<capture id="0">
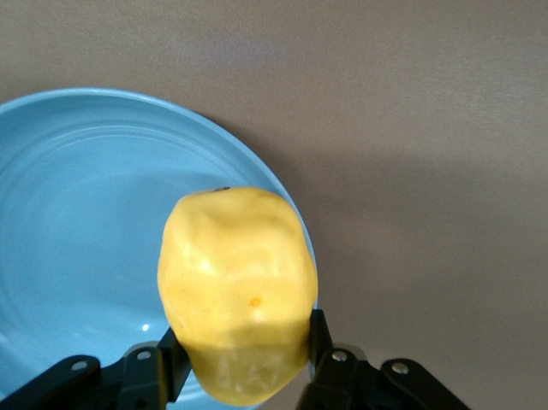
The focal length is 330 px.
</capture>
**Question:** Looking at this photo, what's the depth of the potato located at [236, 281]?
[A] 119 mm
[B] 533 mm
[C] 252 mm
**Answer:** A

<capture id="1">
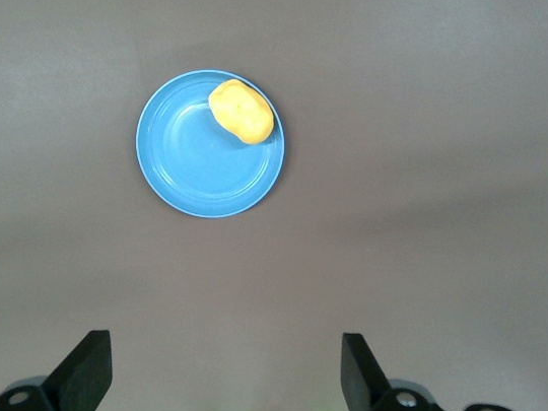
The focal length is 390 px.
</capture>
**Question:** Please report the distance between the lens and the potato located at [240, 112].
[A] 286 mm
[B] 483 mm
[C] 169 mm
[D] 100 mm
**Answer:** B

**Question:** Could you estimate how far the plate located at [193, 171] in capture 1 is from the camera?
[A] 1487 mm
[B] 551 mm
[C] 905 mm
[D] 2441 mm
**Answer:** B

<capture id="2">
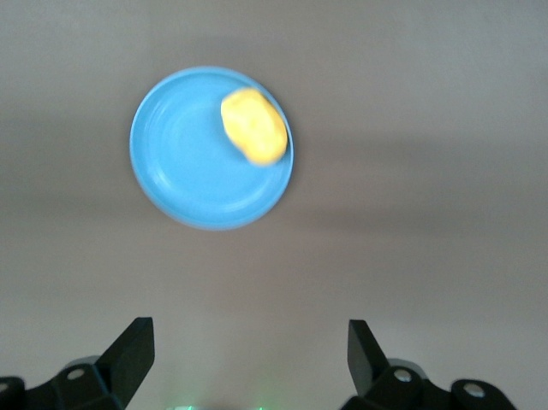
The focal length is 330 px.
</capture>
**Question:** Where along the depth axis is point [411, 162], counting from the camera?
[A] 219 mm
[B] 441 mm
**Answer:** B

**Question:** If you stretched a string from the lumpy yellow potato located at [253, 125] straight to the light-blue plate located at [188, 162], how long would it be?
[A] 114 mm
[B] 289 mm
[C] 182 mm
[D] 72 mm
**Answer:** A

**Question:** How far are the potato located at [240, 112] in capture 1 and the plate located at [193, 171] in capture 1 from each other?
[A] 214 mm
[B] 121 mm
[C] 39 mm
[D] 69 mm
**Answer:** B

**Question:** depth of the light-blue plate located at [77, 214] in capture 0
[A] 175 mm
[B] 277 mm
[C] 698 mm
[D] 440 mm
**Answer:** A

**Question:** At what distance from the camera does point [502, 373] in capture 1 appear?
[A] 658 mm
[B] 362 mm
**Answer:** A

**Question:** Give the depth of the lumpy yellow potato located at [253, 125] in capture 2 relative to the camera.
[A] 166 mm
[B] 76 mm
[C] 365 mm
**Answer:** C

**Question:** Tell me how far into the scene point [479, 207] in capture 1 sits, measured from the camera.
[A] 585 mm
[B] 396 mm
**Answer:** A

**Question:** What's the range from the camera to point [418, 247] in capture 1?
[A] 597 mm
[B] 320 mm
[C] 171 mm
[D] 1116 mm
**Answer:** A

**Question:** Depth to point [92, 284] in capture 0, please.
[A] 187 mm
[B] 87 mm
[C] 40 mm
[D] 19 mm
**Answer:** A

